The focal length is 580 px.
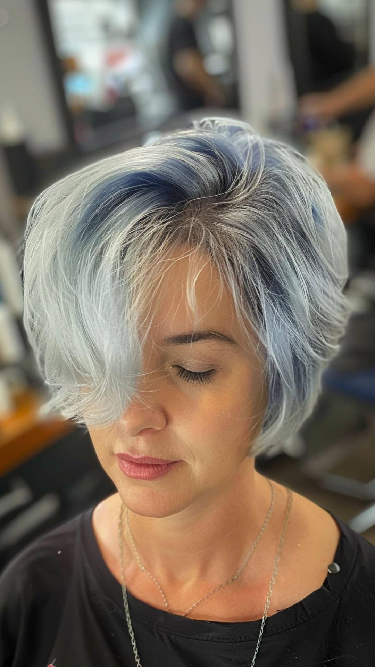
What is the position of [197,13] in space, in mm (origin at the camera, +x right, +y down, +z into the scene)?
(39, -1265, 2297)

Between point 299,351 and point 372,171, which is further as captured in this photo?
point 372,171

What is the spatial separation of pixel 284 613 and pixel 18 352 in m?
1.10

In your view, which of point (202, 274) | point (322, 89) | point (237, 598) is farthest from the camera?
point (322, 89)

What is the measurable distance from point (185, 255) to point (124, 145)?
168 cm

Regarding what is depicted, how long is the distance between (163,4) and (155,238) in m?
1.94

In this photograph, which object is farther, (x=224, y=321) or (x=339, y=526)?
(x=339, y=526)

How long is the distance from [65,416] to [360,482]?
1.66 meters

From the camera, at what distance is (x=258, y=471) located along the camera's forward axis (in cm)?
77

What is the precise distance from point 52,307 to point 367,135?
109 inches

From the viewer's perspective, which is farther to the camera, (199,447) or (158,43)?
(158,43)

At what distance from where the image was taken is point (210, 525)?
2.23 ft

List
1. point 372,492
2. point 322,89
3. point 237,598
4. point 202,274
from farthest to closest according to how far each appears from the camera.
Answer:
point 322,89
point 372,492
point 237,598
point 202,274

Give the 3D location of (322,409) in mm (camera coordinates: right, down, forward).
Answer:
(560, 315, 2400)

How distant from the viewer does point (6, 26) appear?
1658mm

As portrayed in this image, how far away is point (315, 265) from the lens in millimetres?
578

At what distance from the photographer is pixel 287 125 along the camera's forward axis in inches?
109

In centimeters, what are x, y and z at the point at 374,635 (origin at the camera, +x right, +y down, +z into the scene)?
(20, 32, 62)

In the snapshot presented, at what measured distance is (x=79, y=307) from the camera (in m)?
0.55

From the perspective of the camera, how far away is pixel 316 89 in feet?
9.82

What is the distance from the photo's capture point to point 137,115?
82.6 inches

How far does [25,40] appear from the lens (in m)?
1.72

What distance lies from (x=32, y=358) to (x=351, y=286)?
1194 millimetres
